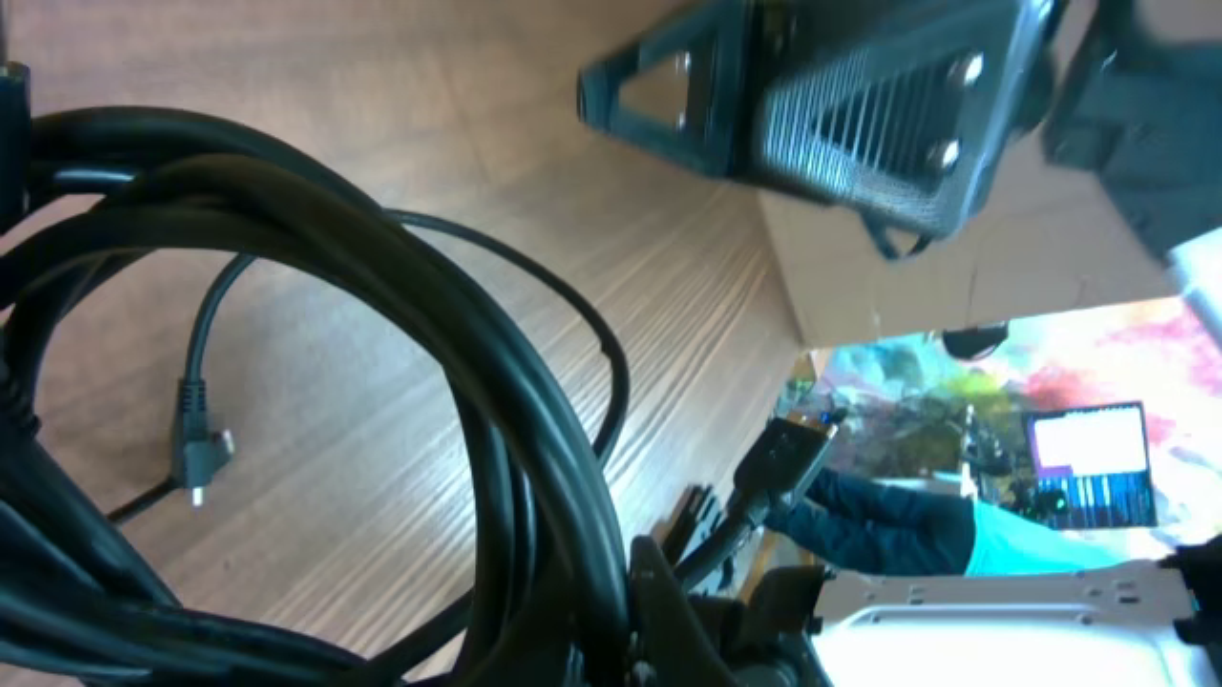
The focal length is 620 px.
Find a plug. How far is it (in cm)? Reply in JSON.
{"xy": [201, 445], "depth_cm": 27.3}
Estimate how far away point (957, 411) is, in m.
2.281
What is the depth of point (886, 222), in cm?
17.1
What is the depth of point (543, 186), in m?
0.489
